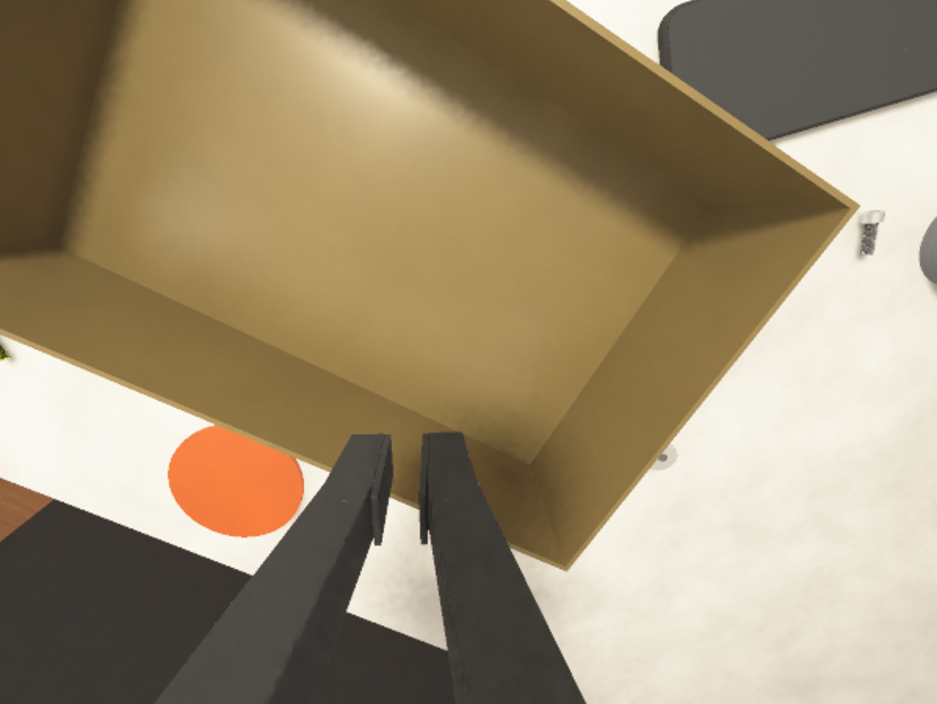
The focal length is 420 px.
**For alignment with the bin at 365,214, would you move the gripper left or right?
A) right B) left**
B)

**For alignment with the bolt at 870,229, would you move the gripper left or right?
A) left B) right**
B)

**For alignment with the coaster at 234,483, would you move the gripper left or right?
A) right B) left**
B)

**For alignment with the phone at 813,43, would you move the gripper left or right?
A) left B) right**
B)

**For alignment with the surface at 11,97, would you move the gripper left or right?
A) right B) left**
B)

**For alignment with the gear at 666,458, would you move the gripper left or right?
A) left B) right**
B)

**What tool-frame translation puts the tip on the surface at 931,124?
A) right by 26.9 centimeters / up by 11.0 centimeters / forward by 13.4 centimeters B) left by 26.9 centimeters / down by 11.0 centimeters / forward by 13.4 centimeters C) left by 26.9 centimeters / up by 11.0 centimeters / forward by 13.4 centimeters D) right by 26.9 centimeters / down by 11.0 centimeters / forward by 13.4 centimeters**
A)

